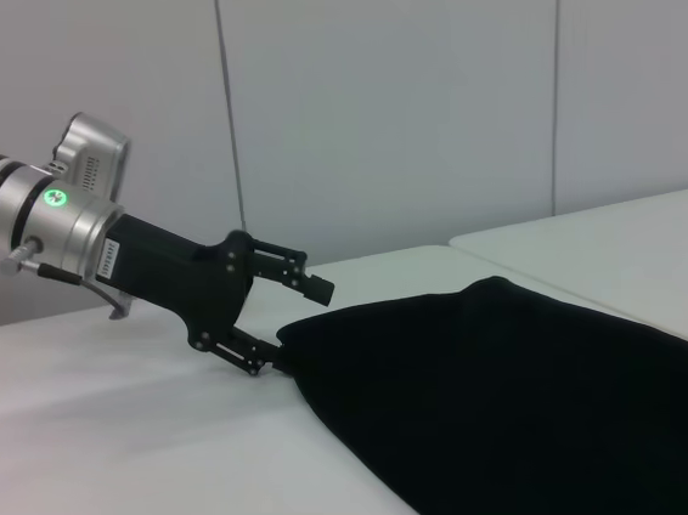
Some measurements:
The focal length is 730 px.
far object the spot at pixel x=148, y=502 vs the spot at pixel x=550, y=131 = the spot at pixel x=550, y=131
farthest of the spot at pixel x=552, y=109 and the spot at pixel x=678, y=402 = the spot at pixel x=552, y=109
the spot at pixel x=257, y=0 farther than the shirt @ x=518, y=406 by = 314 mm
further back: the spot at pixel x=610, y=237 or the spot at pixel x=294, y=344 = the spot at pixel x=610, y=237
Distance (the spot at pixel x=552, y=109, the shirt @ x=518, y=406) = 553 mm
